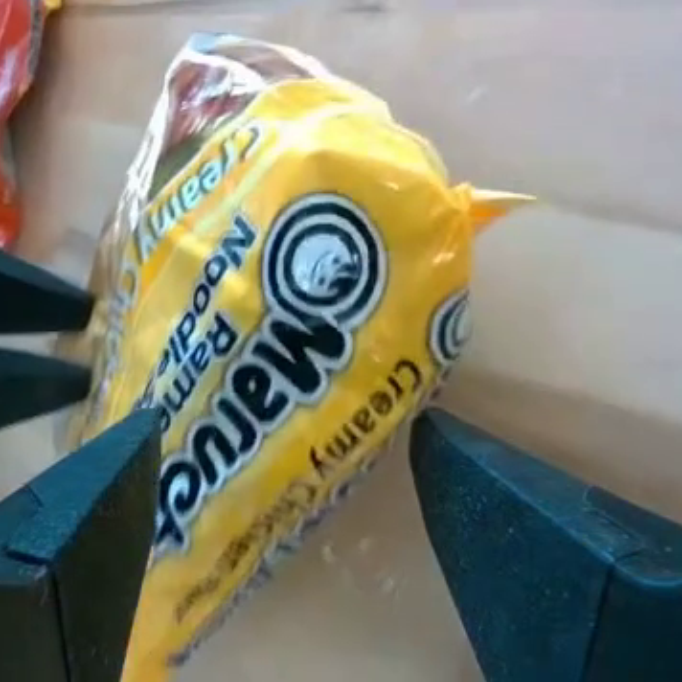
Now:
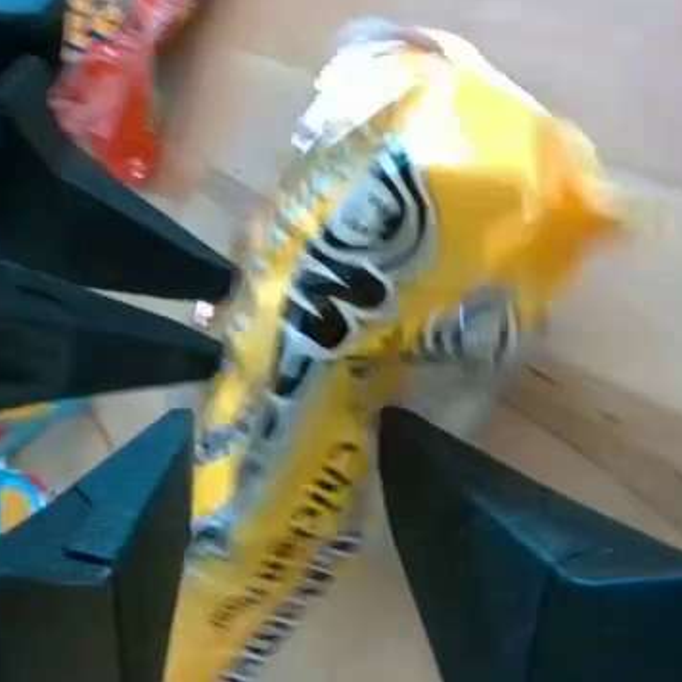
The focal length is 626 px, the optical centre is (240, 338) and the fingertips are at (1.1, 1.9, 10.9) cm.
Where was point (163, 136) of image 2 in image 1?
[20, 205]
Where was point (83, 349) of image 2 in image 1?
out of view
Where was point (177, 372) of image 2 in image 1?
[49, 401]
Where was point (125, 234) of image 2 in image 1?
out of view
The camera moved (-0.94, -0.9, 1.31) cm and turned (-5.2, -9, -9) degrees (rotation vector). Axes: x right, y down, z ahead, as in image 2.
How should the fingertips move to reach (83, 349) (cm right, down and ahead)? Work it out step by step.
In image 1: out of view, so can't triangulate
Estimated depth: about 15.2 cm
Right of the camera = (x - centre x) * depth / focal length = (83 - 240) * 15.2 / 626 = -3.8 cm
Down from the camera = (y - centre y) * depth / focal length = (349 - 338) * 15.2 / 626 = 0.3 cm
From the fingertips = (right, down, depth) - fingertips = (-3.8, 0.3, 15.2) - (1.1, 1.9, 10.9) = (-4.9, -1.6, 4.3) cm
Between the fingers? no
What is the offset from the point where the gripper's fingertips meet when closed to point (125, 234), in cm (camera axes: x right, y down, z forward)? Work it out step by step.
In image 1: out of view, so can't triangulate
Estimated depth: about 18.3 cm
Right of the camera = (x - centre x) * depth / focal length = (125 - 240) * 18.3 / 626 = -3.4 cm
Down from the camera = (y - centre y) * depth / focal length = (234 - 338) * 18.3 / 626 = -3.0 cm
From the fingertips = (right, down, depth) - fingertips = (-3.4, -3.0, 18.3) - (1.1, 1.9, 10.9) = (-4.5, -4.9, 7.4) cm
Between the fingers? no
